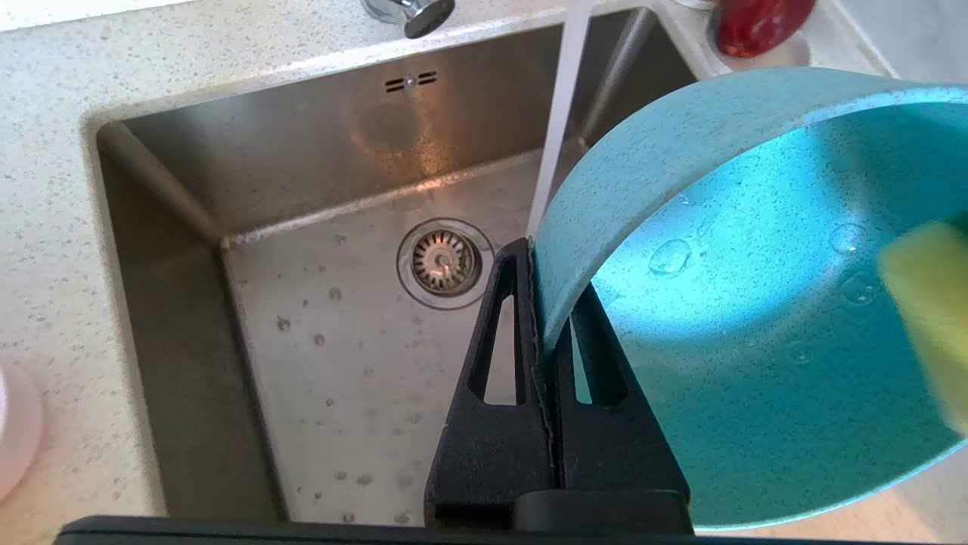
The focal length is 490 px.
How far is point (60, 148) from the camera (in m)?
0.33
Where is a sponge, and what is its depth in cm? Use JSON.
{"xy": [923, 266], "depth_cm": 12.3}
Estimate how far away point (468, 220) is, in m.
0.59
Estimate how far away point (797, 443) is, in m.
0.13
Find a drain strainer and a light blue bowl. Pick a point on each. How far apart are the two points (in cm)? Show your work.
Drain strainer: at (445, 254), depth ≈ 57.9 cm
Light blue bowl: at (781, 165), depth ≈ 13.4 cm
Difference across the image ≈ 13.3 cm
Depth difference = 57.9 - 13.4 = 44.5 cm
Straight-line distance = sqrt(difference across the image^2 + depth difference^2) = sqrt(13.3^2 + 44.5^2) = 46.4 cm
